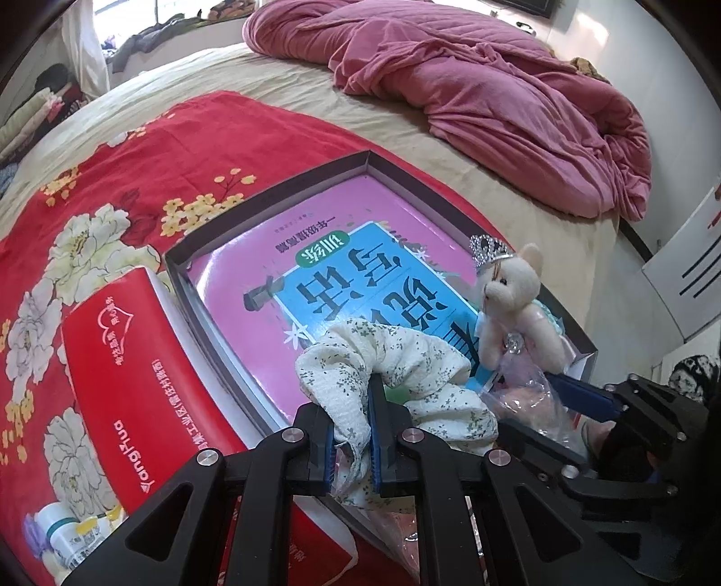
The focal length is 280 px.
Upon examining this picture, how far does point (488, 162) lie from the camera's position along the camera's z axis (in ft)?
1.051

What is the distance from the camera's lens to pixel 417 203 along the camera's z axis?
0.842ft

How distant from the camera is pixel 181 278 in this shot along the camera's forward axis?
187 millimetres

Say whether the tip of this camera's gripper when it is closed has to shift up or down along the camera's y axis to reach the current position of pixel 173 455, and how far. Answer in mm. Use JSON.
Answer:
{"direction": "down", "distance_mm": 22}

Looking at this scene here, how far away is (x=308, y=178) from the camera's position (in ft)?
0.781

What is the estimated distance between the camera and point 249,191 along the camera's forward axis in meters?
0.260

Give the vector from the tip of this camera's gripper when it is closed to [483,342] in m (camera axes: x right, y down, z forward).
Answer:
(0.085, -0.012, 0.039)

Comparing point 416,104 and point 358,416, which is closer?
point 358,416

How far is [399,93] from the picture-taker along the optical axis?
1.292ft

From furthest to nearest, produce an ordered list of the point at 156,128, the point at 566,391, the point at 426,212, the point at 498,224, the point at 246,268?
the point at 156,128, the point at 498,224, the point at 426,212, the point at 246,268, the point at 566,391

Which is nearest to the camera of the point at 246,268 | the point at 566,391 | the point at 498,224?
the point at 566,391

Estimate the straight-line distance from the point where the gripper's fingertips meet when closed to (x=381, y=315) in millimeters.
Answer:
81

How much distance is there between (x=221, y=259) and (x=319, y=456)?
0.186 meters

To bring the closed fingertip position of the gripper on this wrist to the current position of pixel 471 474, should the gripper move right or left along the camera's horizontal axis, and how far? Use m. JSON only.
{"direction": "right", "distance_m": 0.033}

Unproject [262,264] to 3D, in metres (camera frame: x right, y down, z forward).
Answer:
(-0.075, -0.036, 0.212)

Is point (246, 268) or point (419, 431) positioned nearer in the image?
point (419, 431)

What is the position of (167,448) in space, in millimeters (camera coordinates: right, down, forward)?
(-73, 54, 79)

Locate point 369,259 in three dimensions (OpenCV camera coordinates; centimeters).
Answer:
(1.1, -4.1, 22.7)

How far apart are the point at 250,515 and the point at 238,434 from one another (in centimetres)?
5.4

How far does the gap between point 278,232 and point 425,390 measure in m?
0.177

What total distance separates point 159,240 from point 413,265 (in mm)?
249

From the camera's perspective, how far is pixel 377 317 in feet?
0.666

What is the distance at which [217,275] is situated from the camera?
20.1 cm

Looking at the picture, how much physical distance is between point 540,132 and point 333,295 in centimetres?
37.4

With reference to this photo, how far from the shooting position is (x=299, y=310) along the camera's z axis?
0.199 m

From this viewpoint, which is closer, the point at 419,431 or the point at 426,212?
the point at 419,431

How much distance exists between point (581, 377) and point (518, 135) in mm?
319
